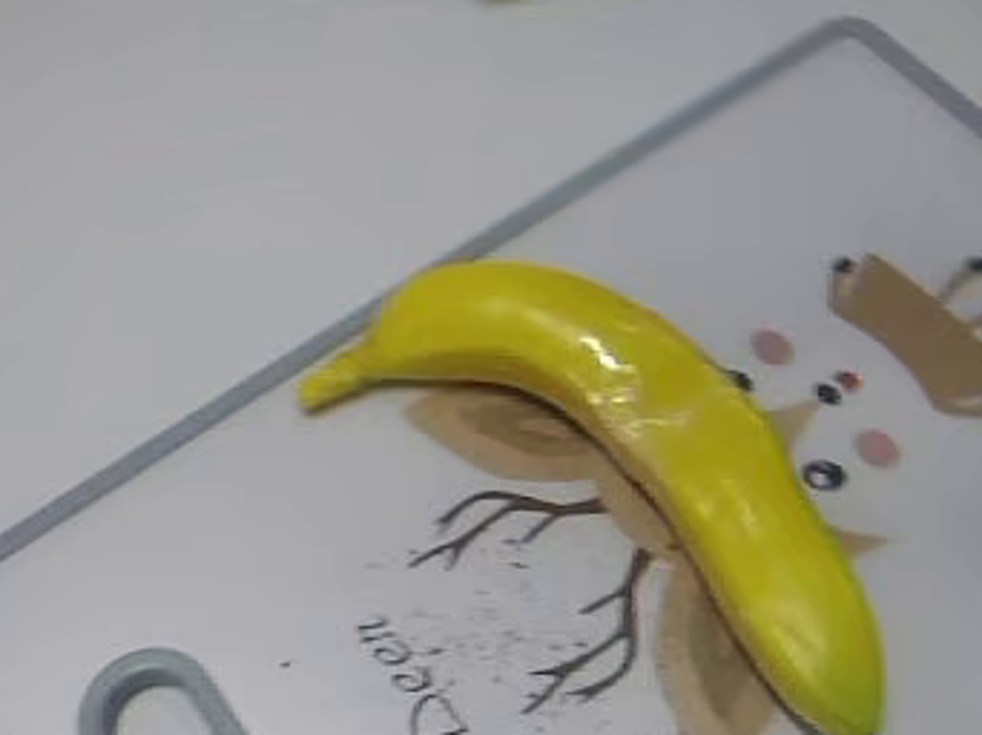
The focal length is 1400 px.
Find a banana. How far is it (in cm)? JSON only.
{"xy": [535, 328], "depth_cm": 40.0}
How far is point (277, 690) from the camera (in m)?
0.396
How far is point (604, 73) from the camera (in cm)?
48.0
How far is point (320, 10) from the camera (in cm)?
51.0
